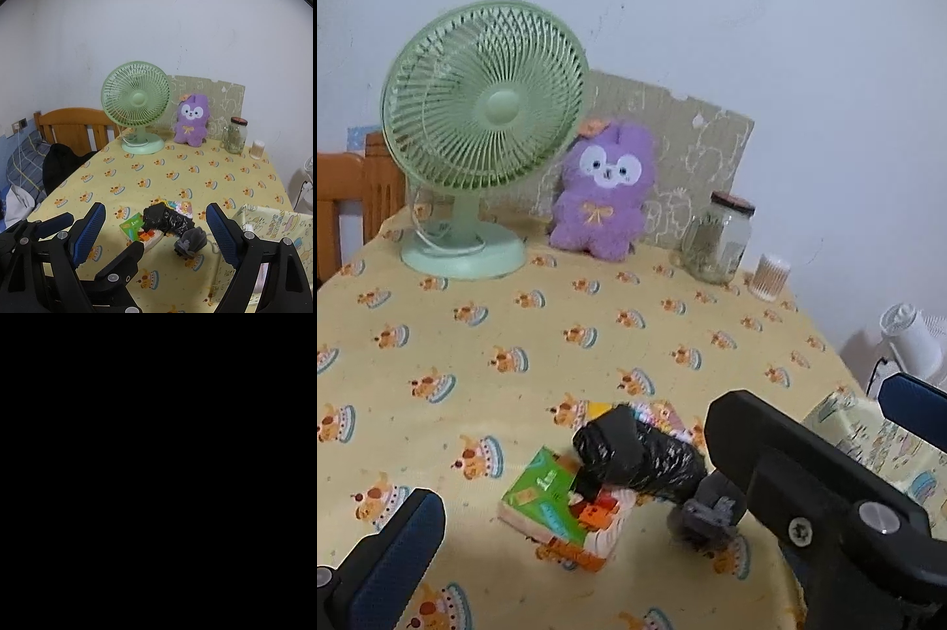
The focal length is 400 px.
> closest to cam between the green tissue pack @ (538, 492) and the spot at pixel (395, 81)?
green tissue pack @ (538, 492)
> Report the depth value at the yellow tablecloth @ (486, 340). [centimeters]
36.6
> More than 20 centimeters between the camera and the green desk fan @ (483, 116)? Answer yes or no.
yes
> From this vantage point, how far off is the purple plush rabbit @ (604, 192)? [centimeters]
56.3
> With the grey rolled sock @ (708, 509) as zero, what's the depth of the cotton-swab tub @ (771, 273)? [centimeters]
42.2
